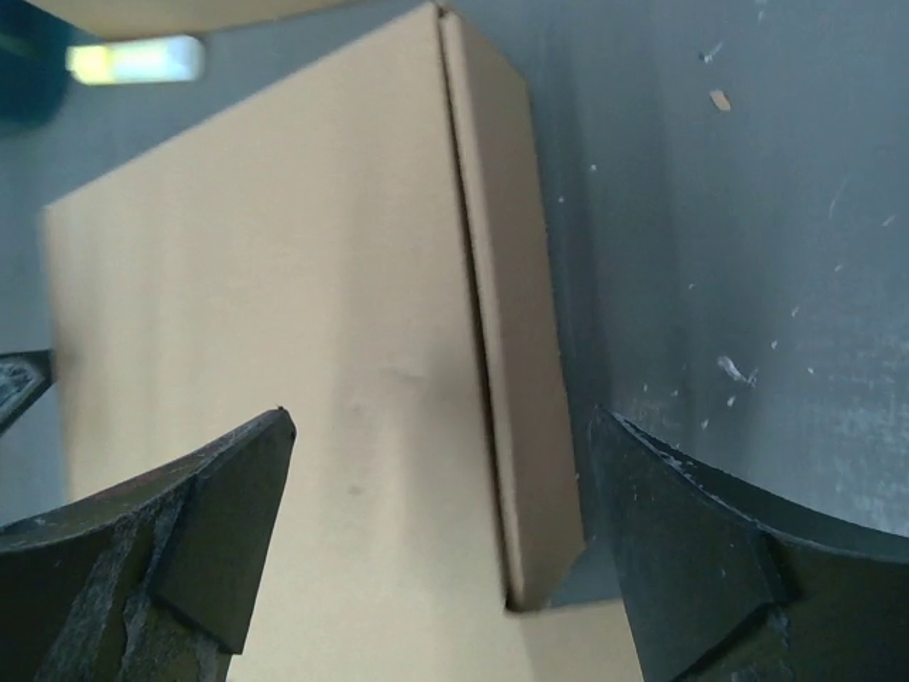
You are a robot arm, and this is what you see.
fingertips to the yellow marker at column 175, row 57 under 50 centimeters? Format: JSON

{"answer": true}

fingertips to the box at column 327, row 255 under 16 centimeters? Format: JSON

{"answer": true}

